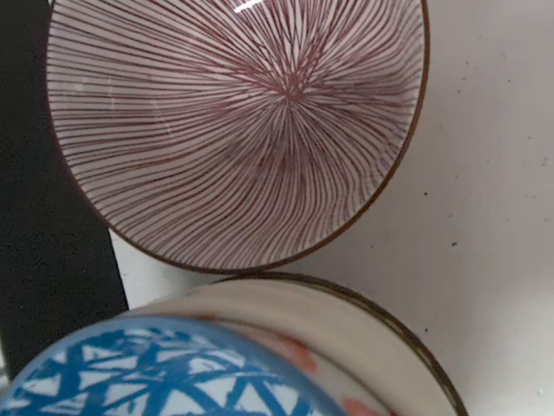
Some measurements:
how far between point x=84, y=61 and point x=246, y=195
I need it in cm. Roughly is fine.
Around 6 centimetres.

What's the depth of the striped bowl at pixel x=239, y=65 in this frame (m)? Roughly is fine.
The camera is 0.19 metres from the striped bowl at pixel x=239, y=65.

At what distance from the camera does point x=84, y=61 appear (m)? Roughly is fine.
It's about 0.17 metres away.

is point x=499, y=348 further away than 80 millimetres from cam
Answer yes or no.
Yes.

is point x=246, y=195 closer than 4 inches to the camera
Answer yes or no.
No.

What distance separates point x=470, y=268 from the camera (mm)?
Close to 172 millimetres.

